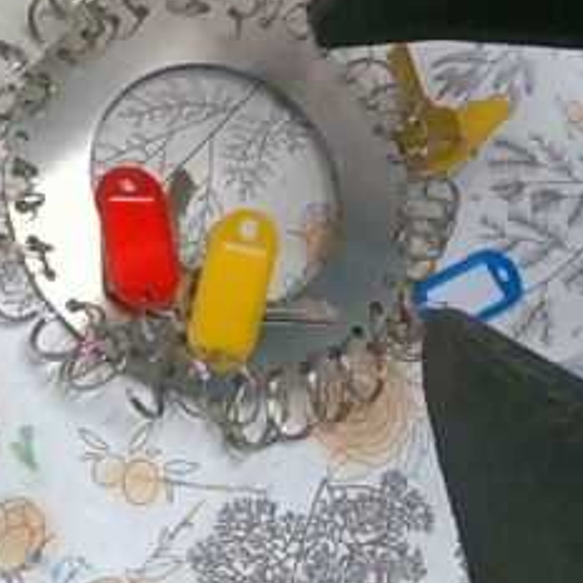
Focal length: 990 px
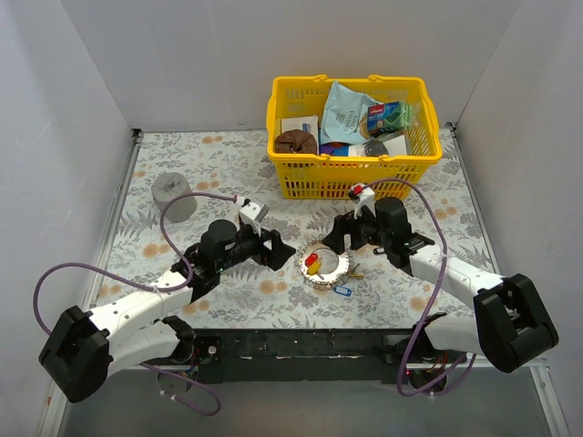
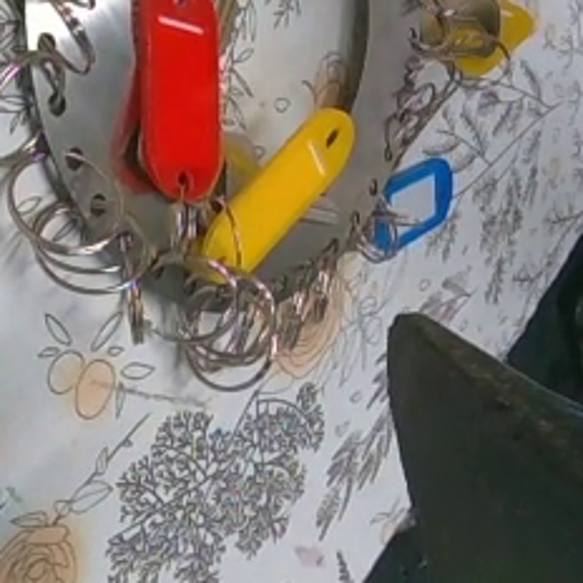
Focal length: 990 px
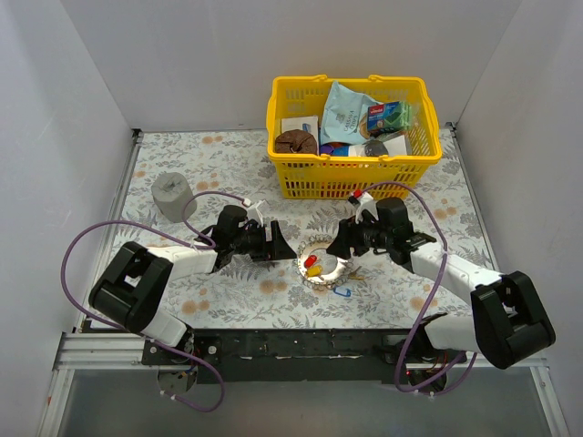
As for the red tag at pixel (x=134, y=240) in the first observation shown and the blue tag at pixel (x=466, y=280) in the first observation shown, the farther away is the blue tag.
